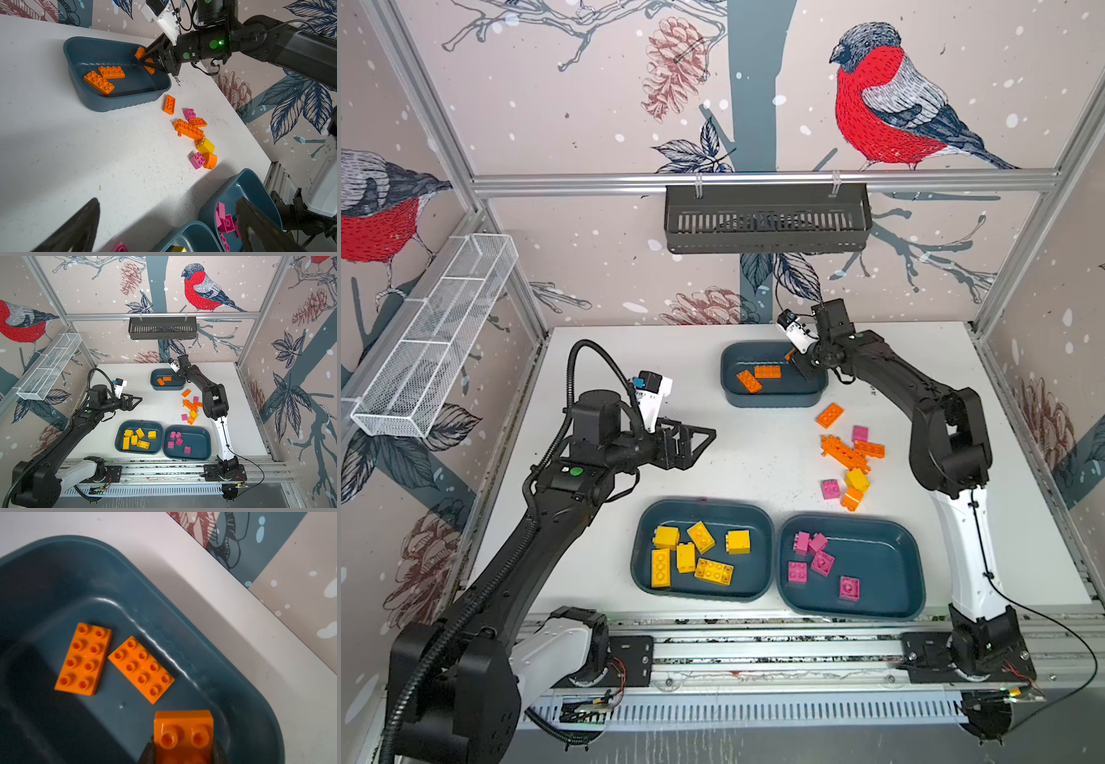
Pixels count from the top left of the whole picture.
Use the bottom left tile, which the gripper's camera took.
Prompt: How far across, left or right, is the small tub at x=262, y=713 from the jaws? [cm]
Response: 6.1 cm to the right

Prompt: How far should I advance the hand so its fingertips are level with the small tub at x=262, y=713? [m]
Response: approximately 0.032 m

